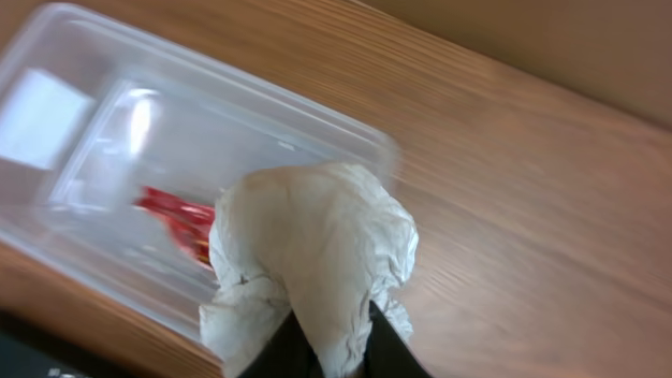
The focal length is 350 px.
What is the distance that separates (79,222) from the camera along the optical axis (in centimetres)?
36.1

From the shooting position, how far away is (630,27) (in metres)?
0.30

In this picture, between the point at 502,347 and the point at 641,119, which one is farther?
the point at 641,119

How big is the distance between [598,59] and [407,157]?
0.659 feet

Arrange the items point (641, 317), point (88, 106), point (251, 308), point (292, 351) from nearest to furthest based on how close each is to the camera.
point (292, 351) < point (251, 308) < point (641, 317) < point (88, 106)

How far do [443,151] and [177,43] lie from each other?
1.053 ft

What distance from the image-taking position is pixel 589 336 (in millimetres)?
318

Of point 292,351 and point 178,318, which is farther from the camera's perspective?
point 178,318

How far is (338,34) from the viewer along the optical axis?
39.0cm

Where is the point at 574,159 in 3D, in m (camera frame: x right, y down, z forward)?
(0.243, -0.030, 0.351)

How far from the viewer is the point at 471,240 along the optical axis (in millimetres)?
340

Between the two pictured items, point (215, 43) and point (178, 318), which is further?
point (215, 43)

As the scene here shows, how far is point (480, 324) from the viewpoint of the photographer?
0.33m

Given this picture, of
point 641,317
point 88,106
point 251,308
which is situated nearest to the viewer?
point 251,308

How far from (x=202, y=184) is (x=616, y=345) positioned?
0.43m

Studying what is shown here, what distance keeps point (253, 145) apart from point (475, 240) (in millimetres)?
243

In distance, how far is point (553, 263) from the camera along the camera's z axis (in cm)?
33.2

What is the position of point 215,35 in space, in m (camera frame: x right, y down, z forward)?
(-0.138, -0.174, 0.397)

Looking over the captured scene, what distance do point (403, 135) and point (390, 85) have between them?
0.192ft

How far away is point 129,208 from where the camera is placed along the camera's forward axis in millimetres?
361

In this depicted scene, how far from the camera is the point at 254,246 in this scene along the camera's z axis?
0.09m

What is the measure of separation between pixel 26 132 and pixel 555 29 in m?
0.52

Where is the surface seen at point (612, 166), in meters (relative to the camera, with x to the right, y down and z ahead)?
(0.279, -0.022, 0.347)
